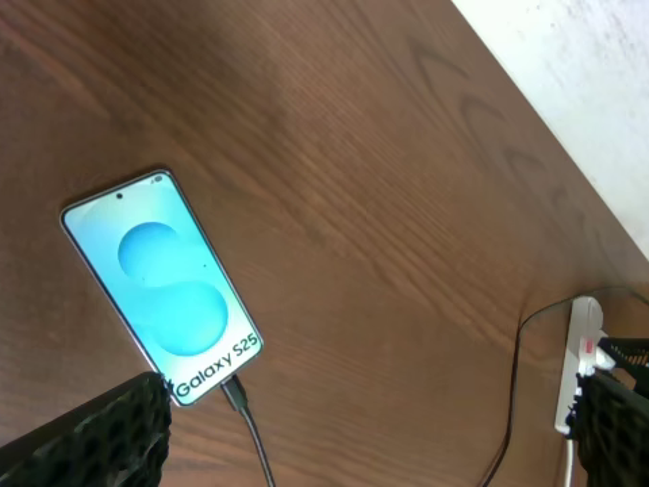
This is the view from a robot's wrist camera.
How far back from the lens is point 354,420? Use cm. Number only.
38.7
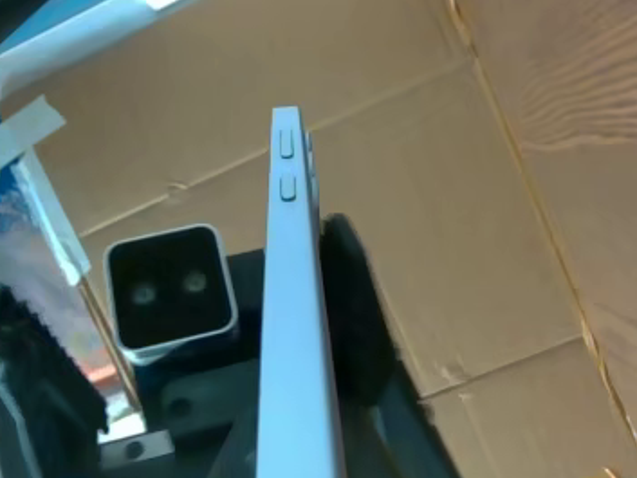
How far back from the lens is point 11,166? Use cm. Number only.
68.8
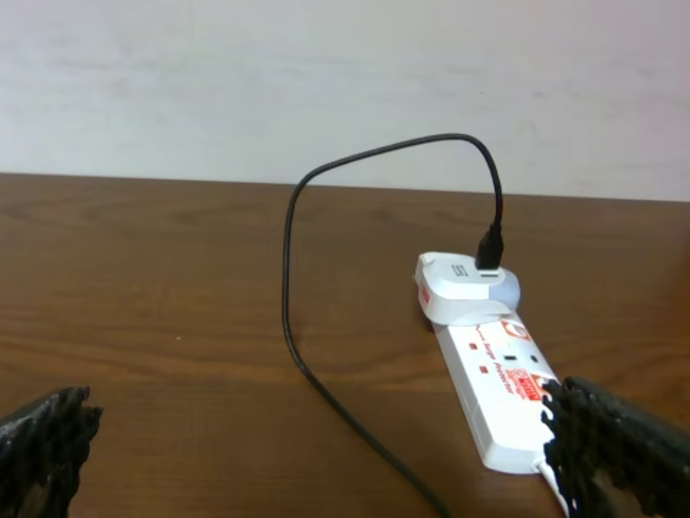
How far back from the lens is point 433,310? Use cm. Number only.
35.2
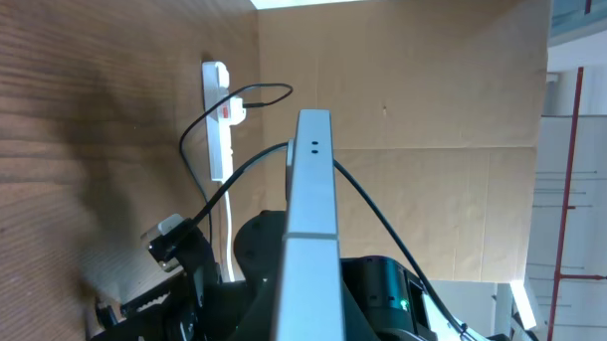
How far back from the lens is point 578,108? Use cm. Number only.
275.5
